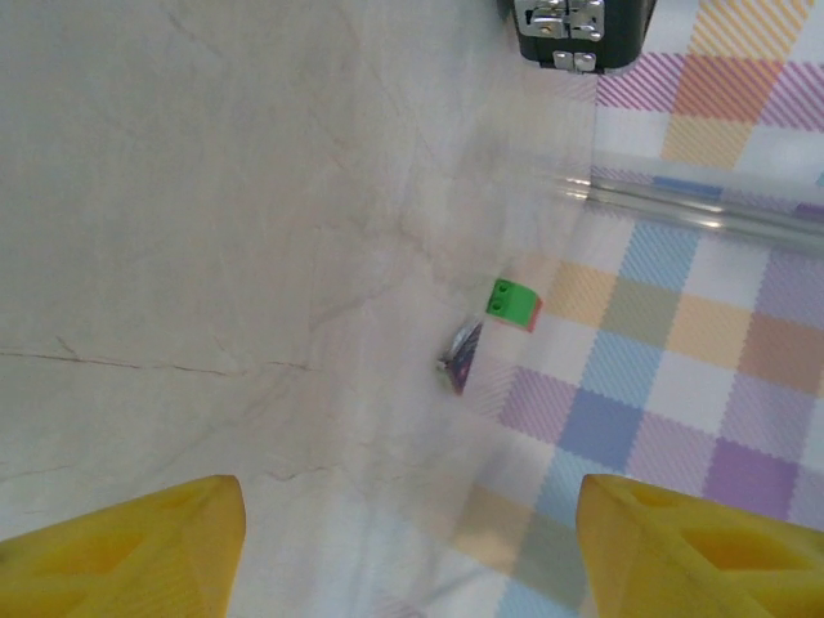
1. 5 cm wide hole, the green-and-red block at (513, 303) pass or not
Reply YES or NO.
YES
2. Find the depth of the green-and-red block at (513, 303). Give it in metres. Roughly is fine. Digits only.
0.43
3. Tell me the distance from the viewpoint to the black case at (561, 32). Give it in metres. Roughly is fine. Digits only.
0.24
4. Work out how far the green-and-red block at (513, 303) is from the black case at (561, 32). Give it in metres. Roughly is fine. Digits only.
0.22
